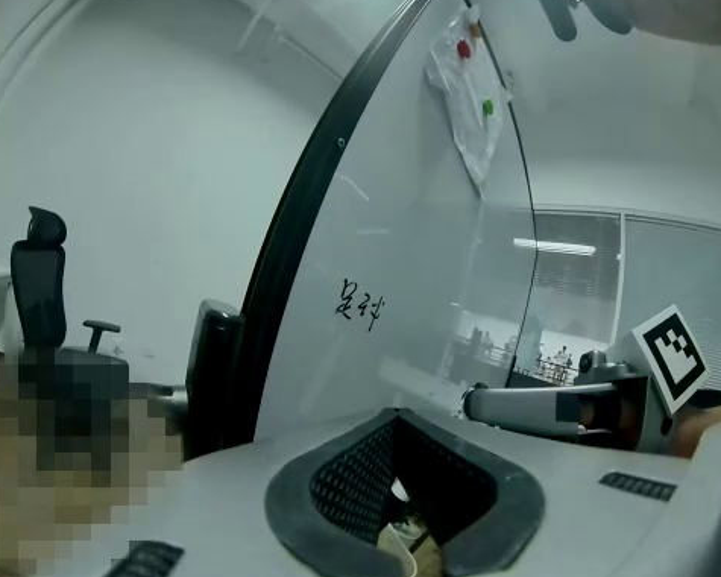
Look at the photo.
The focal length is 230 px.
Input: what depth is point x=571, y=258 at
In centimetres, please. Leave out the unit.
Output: 131.9
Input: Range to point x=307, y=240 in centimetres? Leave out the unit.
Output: 13.1
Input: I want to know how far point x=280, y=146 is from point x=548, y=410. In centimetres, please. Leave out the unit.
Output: 237.8
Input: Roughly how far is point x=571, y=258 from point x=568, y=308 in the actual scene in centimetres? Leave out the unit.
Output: 39.8
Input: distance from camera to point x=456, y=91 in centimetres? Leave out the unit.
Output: 21.5
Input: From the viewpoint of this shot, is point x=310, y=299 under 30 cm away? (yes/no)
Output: yes
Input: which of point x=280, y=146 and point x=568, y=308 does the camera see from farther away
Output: point x=280, y=146
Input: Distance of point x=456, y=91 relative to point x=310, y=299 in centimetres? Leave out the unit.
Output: 29.5
